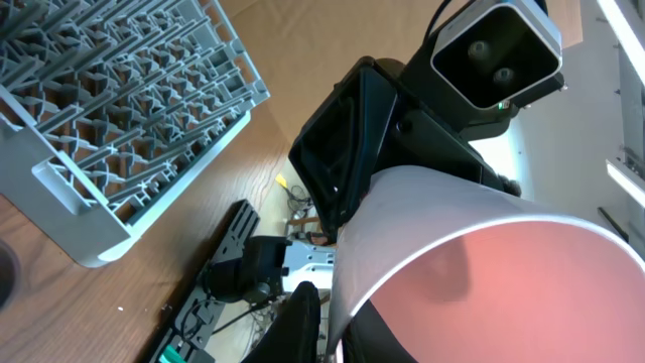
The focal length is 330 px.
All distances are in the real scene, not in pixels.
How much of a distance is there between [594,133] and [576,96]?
1.468 feet

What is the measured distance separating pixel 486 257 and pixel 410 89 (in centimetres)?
9.4

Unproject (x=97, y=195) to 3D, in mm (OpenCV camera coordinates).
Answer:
(-233, 14, 332)

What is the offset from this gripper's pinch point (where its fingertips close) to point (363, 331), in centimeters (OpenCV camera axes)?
(0.9, -0.4, -2.9)

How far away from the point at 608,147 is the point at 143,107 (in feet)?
13.71

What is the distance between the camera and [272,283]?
1.551 ft

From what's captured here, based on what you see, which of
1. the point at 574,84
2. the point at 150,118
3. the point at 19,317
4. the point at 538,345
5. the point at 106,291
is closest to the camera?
the point at 538,345

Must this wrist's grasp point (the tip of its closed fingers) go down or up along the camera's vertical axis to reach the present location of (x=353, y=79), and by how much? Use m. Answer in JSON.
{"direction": "up", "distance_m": 0.081}

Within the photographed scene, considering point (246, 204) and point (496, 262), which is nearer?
point (496, 262)

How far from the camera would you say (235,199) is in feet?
2.28

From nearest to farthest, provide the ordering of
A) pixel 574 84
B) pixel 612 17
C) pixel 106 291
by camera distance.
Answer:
pixel 106 291, pixel 612 17, pixel 574 84

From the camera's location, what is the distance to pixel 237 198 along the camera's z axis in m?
0.70

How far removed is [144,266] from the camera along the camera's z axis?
464mm

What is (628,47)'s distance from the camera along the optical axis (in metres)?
2.69

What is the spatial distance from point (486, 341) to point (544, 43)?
0.12 meters

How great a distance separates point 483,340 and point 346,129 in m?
0.11

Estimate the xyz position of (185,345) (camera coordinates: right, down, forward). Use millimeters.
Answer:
(-197, 232, 461)

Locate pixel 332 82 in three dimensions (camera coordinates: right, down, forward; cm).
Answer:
(1.9, -26.5, 87.1)

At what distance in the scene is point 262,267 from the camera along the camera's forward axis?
47.0 centimetres

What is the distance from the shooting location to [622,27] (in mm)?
2660

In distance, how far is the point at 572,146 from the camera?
3.32 meters

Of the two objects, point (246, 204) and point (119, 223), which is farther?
point (246, 204)

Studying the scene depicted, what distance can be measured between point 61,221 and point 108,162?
0.380ft

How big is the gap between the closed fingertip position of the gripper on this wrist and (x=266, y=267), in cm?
39.5

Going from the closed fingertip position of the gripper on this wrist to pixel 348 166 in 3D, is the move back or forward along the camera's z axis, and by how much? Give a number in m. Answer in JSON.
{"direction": "forward", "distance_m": 0.042}

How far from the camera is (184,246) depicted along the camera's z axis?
53.8 cm
